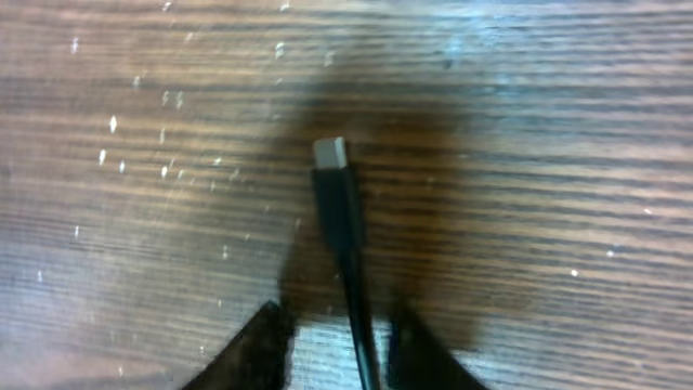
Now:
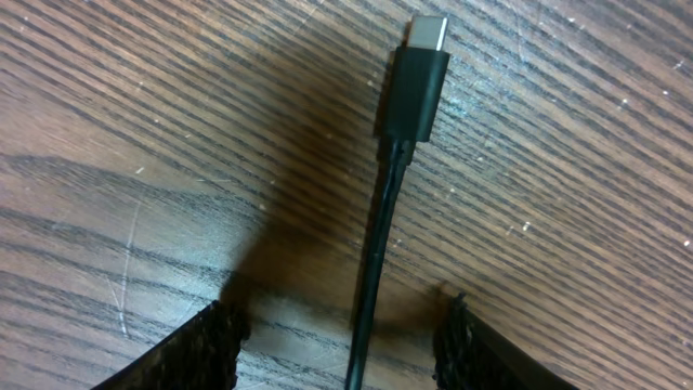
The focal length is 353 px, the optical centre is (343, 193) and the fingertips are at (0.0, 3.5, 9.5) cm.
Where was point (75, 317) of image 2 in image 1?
out of view
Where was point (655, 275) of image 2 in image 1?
[561, 312]
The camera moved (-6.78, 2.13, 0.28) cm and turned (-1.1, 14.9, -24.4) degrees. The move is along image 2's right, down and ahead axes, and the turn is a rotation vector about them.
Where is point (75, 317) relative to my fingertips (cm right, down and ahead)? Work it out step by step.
In image 1: out of view, so can't triangulate
Depth by eye ~ 10.0 cm
Right of the camera ~ -7.7 cm
Down from the camera ~ 3.6 cm
From the fingertips = (right, down, depth) - fingertips = (-7.7, 3.6, 10.0) - (0.0, 3.5, 9.5) = (-7.7, 0.1, 0.5) cm
Would closing now pinch that exact spot? no
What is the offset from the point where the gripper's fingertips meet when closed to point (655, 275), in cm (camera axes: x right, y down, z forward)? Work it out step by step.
In image 1: (561, 312)
Lens distortion: small
Without the rotation = (561, 312) rotated by (1.1, -14.9, 24.4) degrees = (393, 347)
Parallax in x = 393 - 655 = -262 px
Pixels from centre = 393 - 343 = 50 px
Depth = (focal length * move right - pixels from centre * move ahead) / parallax = (353 * (-6.78) - 50 * 0.28) / (-262) = (-2393.34 - 14) / (-262) = -2407.34 / (-262) = 9.2 cm
Right of the camera = (x - centre x) * depth / focal length = (655 - 343) * 9.2 / 353 = 8.1 cm
Down from the camera = (y - centre y) * depth / focal length = (275 - 193) * 9.2 / 353 = 2.1 cm
From the fingertips = (right, down, depth) - fingertips = (8.1, 2.1, 9.2) - (0.0, 3.5, 9.5) = (8.1, -1.4, -0.3) cm
Would closing now pinch that exact spot? no
